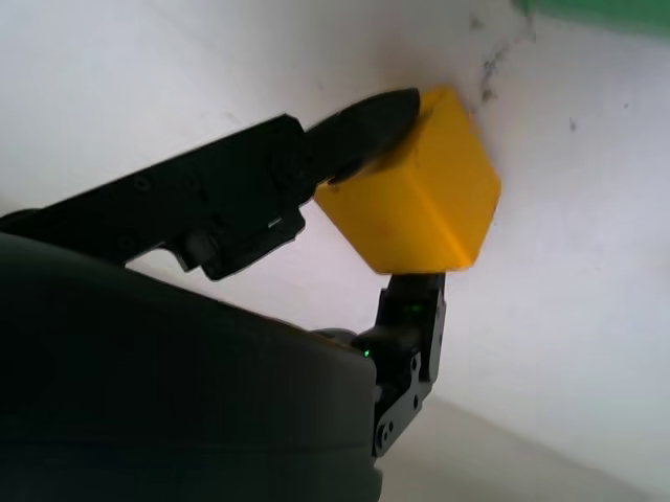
What is the Euclidean distance between the surface at (466,412) and the surface at (317,226)?
a: 50.3 centimetres b: 86.8 centimetres
-> a: 50.3 centimetres
What is the Euclidean distance between the surface at (578,139) and the surface at (53,183)?
a: 59.6 centimetres b: 32.3 centimetres
-> a: 59.6 centimetres
What is the Euclidean distance between the surface at (586,215) and the surface at (461,58)?
a: 2.3 centimetres b: 9.9 centimetres c: 4.8 centimetres d: 1.1 centimetres
-> b: 9.9 centimetres
Tell me which of the surface at (586,215) and the surface at (578,139) sits nearer to the lens.
a: the surface at (578,139) b: the surface at (586,215)
-> a: the surface at (578,139)
